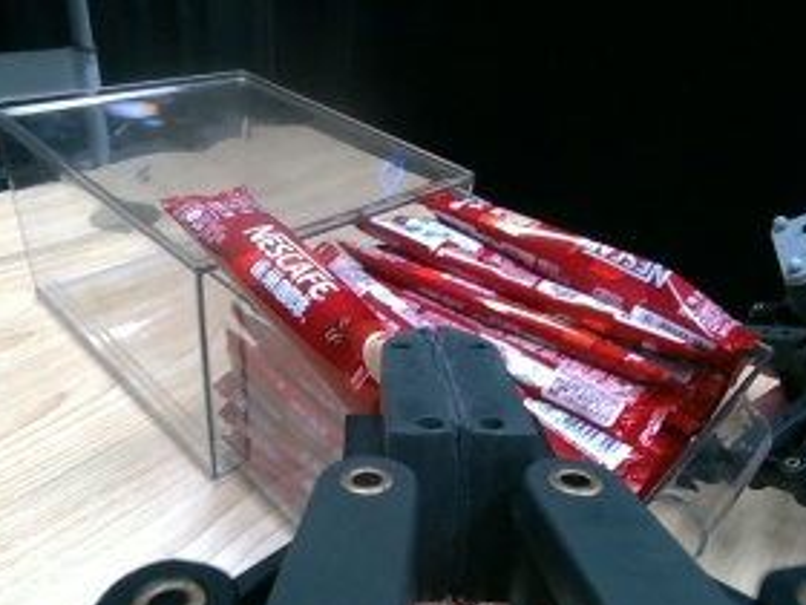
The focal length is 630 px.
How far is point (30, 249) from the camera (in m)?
0.340
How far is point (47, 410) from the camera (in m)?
0.298
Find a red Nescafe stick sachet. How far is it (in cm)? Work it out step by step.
Pixel: (637, 283)
Edge pixels: (434, 193), (756, 340)
Apparent size = sqrt((756 - 434)^2 + (340 - 193)^2) = 354 px
True size ≈ 14.5 cm
Depth = focal length * true size / apparent size = 630 * 14.5 / 354 = 25.8 cm
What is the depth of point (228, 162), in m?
0.410
